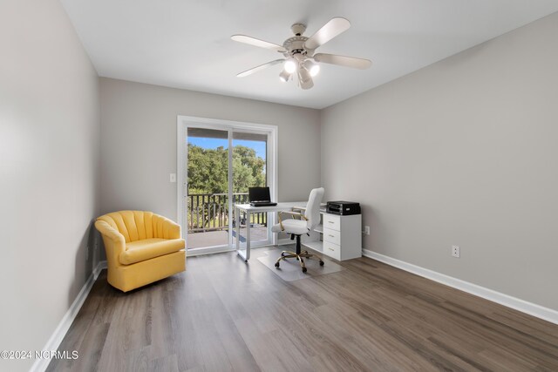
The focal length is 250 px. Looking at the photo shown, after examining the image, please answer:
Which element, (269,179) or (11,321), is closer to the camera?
(11,321)

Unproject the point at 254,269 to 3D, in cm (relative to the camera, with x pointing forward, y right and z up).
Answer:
(334, -33, -110)

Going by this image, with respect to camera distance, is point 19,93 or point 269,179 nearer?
point 19,93

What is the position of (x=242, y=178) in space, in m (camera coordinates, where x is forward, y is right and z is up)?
(4.39, -0.62, 0.14)

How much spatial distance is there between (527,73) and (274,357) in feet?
10.4

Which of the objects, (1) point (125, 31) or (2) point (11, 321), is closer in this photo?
(2) point (11, 321)

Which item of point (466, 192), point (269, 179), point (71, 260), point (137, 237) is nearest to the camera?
point (71, 260)

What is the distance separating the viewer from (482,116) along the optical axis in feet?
8.42

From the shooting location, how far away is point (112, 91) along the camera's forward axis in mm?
3402

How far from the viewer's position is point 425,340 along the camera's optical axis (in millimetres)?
1867

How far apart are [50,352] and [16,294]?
68 cm

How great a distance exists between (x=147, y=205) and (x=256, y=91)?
7.62 ft

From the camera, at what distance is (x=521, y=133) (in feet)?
7.55

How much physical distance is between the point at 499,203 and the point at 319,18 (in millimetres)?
2407

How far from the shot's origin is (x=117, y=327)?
80.3 inches

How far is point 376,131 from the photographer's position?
3777 mm

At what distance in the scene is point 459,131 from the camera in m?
2.75

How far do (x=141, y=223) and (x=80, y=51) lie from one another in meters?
1.96

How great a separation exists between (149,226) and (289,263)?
1925 mm

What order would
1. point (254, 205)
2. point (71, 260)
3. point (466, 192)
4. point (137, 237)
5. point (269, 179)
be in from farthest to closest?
point (269, 179) → point (254, 205) → point (137, 237) → point (466, 192) → point (71, 260)

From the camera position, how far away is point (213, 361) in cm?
166

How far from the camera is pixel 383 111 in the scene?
12.0ft

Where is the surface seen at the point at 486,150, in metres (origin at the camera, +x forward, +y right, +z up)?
(2.54, 2.07, 0.36)
